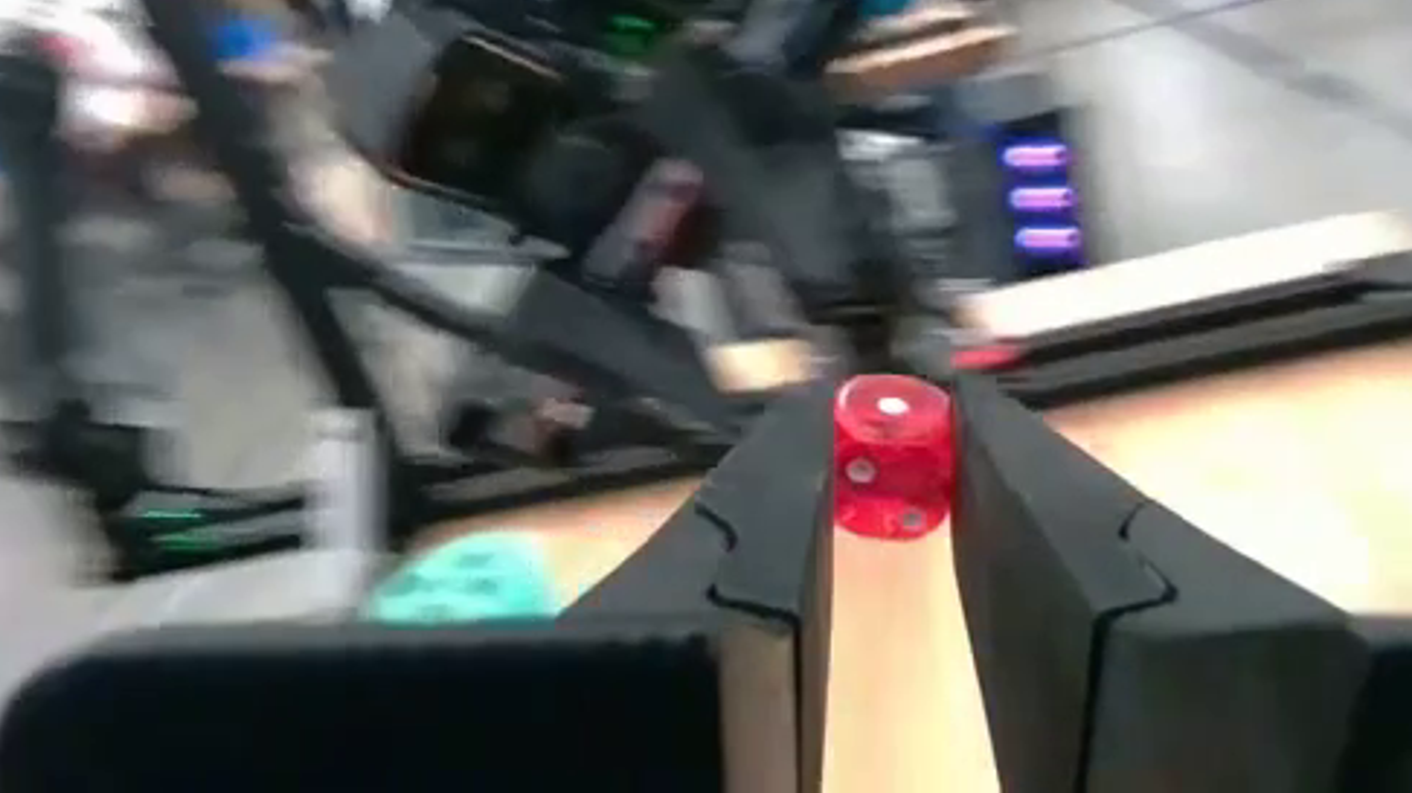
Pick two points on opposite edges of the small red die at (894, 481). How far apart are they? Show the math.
True span: about 1.8 cm
Endpoints: (894, 376), (894, 541)
Span in pixels = 541 - 376 = 165 px
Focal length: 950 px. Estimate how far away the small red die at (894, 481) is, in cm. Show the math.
Depth = focal length * true span / span in pixels = 950 * 1.8 / 165 = 10.4 cm
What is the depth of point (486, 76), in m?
0.257
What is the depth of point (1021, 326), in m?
0.714
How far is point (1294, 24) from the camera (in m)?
4.085
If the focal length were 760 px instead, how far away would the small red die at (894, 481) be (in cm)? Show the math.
Depth = focal length * true span / span in pixels = 760 * 1.8 / 165 = 8.3 cm
